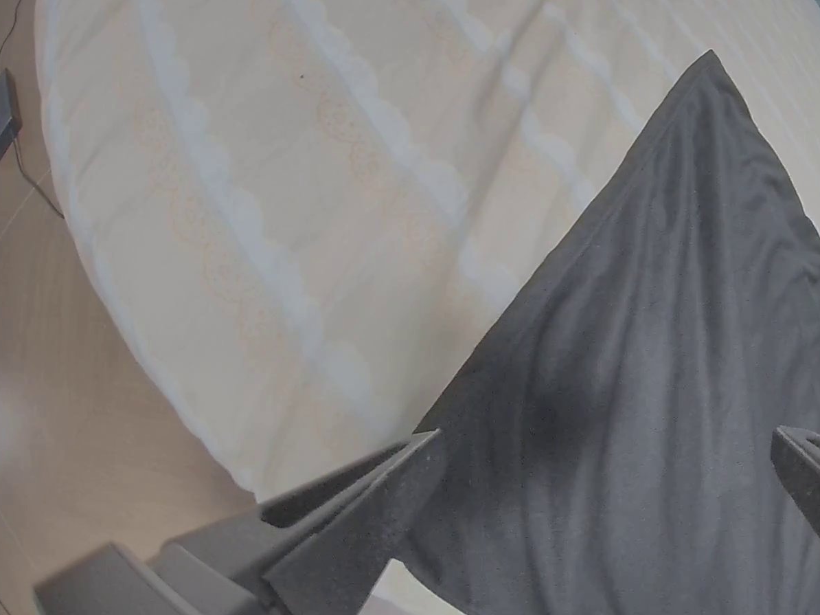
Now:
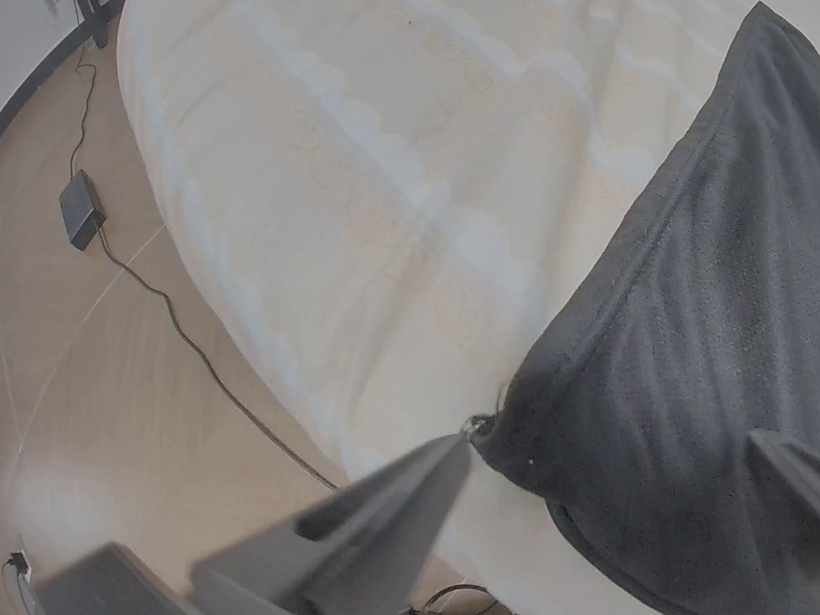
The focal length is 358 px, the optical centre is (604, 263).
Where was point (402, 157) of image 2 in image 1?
[289, 267]
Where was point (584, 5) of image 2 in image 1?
[505, 53]
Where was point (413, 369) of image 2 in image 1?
[308, 457]
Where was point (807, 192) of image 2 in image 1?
[667, 301]
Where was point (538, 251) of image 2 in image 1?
[401, 371]
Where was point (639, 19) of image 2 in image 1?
[564, 72]
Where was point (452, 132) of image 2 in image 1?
[335, 239]
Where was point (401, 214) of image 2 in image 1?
[290, 329]
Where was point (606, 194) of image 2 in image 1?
[468, 312]
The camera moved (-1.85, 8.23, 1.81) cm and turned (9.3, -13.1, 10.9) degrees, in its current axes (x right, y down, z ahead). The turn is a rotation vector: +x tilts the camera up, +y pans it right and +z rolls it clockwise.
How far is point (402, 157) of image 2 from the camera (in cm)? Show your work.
Match in image 1: (289, 267)
Lens distortion: too large to triangulate
Estimated depth: about 11.9 cm
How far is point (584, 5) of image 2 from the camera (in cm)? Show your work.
Match in image 1: (505, 53)
Lens distortion: too large to triangulate
Estimated depth: about 19.8 cm
